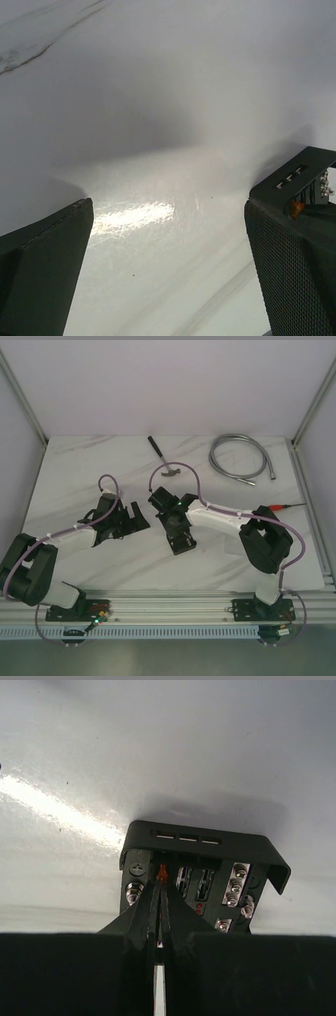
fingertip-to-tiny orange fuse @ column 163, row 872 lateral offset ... right: 4mm
